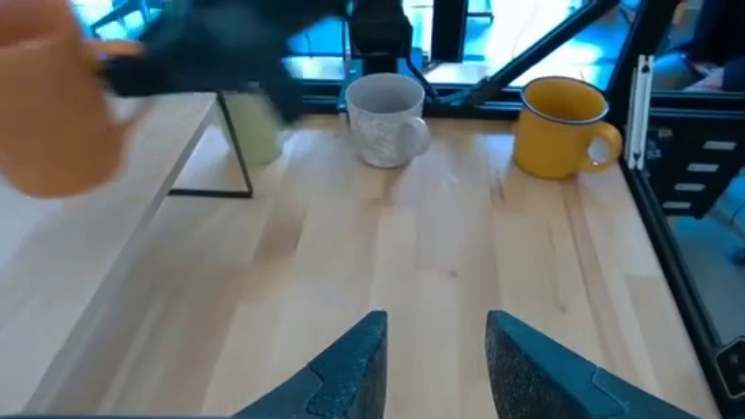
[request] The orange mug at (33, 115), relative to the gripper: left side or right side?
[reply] left
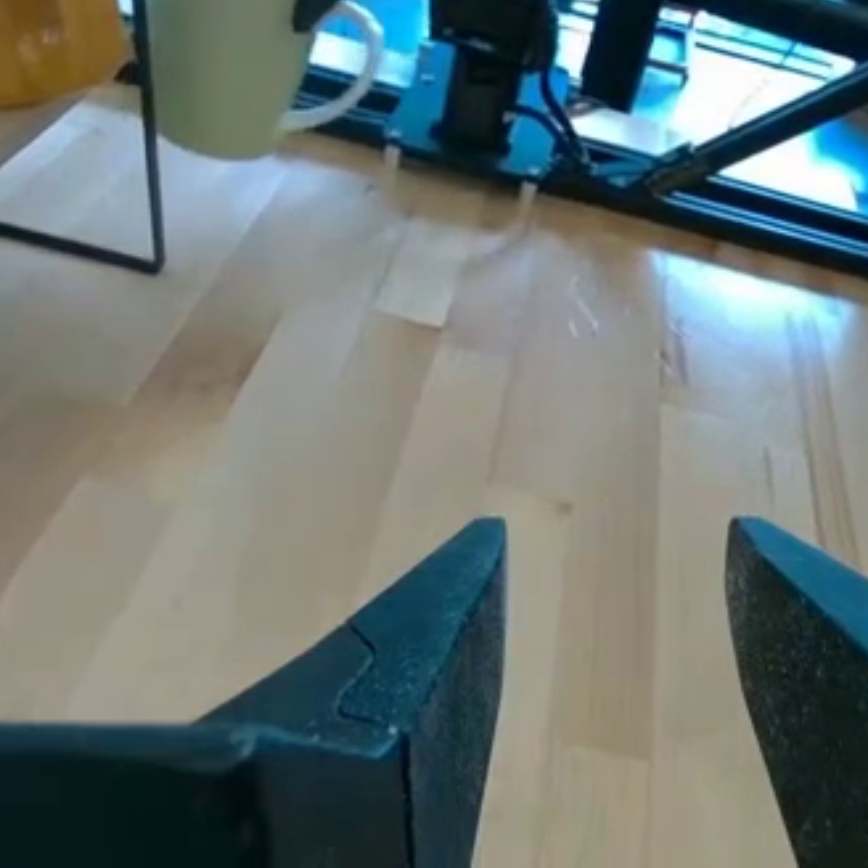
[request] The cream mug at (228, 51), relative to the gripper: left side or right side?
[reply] left
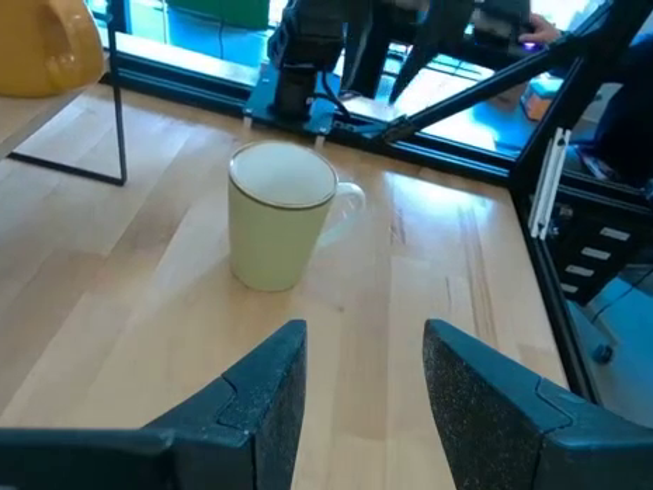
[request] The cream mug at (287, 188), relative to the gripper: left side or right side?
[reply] left
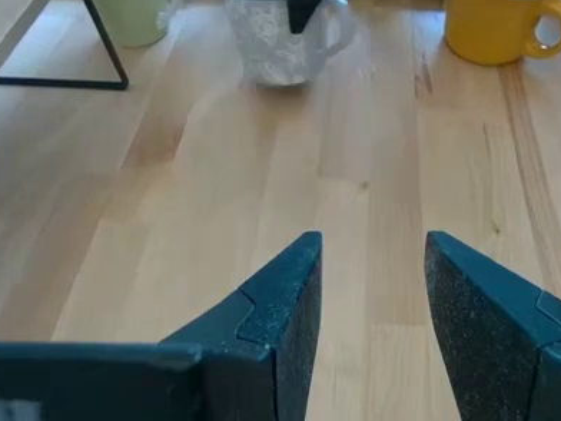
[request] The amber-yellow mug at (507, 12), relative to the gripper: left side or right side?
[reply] right
